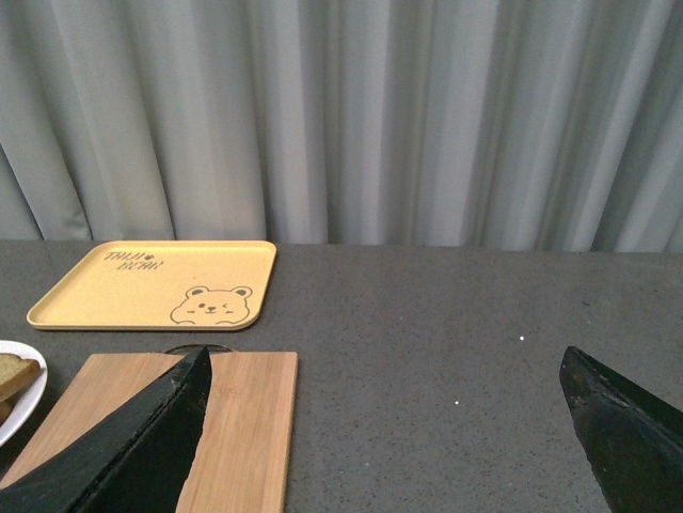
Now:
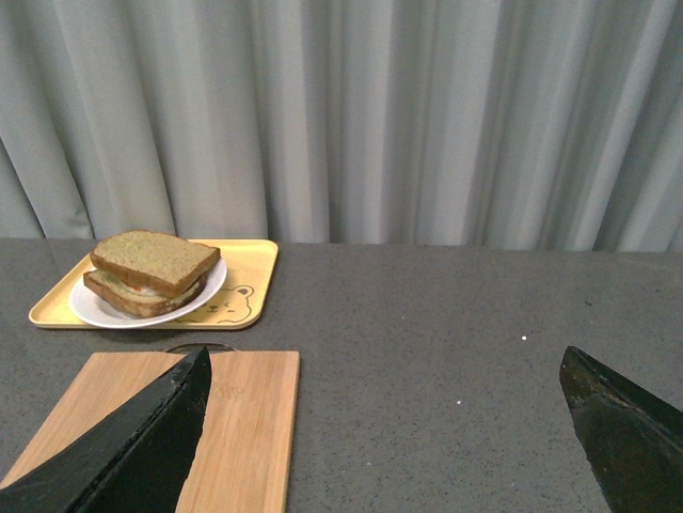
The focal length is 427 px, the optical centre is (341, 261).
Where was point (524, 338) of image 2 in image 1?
[522, 338]
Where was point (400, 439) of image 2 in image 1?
[398, 440]
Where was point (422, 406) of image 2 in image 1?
[420, 406]
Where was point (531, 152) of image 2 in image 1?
[529, 153]
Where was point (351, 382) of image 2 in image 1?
[349, 382]
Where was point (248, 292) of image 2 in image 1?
[246, 293]
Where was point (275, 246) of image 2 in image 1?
[274, 247]
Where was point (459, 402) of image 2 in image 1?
[457, 402]
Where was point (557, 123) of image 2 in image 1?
[554, 124]
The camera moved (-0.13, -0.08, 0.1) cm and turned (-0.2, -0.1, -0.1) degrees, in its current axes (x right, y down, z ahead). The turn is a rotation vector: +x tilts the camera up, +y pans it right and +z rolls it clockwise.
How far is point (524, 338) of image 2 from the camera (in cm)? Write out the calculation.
Same point in image 1: (522, 338)
Lens distortion: small
Corrected for the turn = (522, 338) rotated by (0.2, 0.1, 0.1) degrees = (523, 337)
Shift in x = 523 - 524 = -1 px, too small to triangulate
Depth ≈ 53.2 cm
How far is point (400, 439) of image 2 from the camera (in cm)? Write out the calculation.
Same point in image 1: (398, 440)
Lens distortion: small
Corrected for the turn = (398, 440) rotated by (0.2, 0.1, 0.1) degrees = (398, 438)
Shift in x = 398 - 400 = -2 px, too small to triangulate
Depth ≈ 40.6 cm
